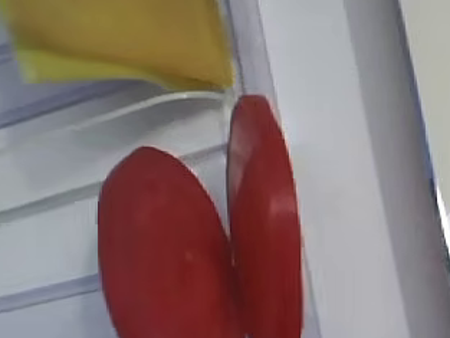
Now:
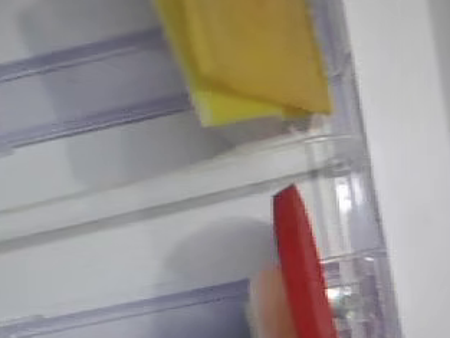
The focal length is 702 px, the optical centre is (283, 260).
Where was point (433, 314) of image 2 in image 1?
[348, 294]
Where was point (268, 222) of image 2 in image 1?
hidden
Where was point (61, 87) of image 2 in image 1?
[5, 78]
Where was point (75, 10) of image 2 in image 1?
hidden
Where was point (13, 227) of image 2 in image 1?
out of view
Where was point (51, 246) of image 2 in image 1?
out of view
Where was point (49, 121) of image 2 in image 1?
out of view
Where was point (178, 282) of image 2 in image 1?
hidden
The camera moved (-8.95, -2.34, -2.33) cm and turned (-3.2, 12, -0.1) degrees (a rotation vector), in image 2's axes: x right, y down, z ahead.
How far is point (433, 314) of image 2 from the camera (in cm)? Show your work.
Same point in image 1: (348, 294)
Lens distortion: small
With the camera's turn undone = (348, 294) rotated by (3.2, -12, 0.1) degrees = (200, 255)
Disparity in x = 200 - 433 = -233 px
Pixels from centre = 200 - 283 = -83 px
Depth = (focal length * move right - pixels from centre * move ahead) / disparity = (702 * (-8.95) - (-83) * (-2.33)) / (-233) = (-6282.9 - 193.39) / (-233) = -6476.29 / (-233) = 27.8 cm
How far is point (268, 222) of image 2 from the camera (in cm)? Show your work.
Same point in image 1: hidden, so can't triangulate
Depth by eye ≈ 28.6 cm
